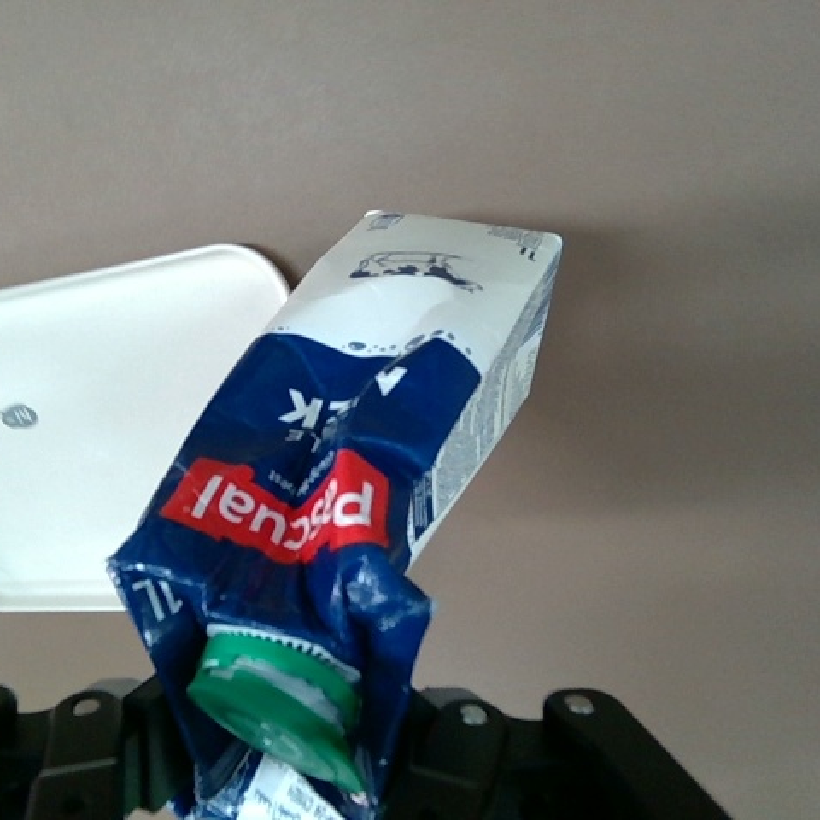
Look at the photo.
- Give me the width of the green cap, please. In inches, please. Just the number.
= 1.0
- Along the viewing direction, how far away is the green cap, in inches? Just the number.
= 3.8
